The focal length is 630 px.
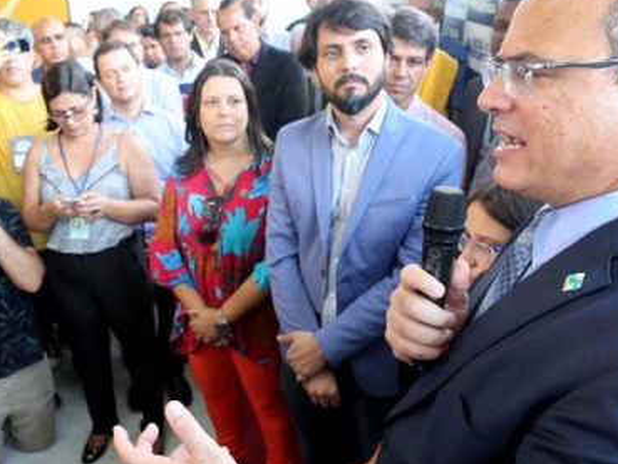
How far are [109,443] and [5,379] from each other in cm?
62

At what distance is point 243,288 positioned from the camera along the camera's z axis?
7.14 feet

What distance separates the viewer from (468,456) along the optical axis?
0.89 metres

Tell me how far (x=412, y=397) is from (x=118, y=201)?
1780mm

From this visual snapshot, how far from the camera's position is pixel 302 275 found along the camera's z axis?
2.07 meters

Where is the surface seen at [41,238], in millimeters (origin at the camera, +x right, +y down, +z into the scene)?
(-1275, 29, 2845)

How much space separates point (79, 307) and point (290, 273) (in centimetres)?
108

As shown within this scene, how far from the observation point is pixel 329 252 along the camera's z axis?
1977 millimetres

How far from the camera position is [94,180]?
251 centimetres

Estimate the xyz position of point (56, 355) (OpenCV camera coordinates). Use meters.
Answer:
(-1.47, 0.72, 3.45)

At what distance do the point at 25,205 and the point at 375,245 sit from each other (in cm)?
156

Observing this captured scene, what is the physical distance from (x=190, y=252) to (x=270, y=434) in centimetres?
80

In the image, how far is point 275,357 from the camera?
233 centimetres

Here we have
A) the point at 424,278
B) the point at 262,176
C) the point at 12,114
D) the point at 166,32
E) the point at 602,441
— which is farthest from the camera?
the point at 166,32

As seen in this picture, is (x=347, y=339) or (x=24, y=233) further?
(x=24, y=233)

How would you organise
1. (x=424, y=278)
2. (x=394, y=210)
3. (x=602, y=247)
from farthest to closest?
(x=394, y=210)
(x=424, y=278)
(x=602, y=247)

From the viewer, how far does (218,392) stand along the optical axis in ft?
8.16

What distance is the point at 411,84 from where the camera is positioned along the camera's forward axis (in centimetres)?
295

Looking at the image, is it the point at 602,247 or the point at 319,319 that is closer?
the point at 602,247

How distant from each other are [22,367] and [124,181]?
3.04 ft

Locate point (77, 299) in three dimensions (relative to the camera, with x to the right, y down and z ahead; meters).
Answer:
(-0.99, 0.29, 2.57)

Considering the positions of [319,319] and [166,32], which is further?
[166,32]

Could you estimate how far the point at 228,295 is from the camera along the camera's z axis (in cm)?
226
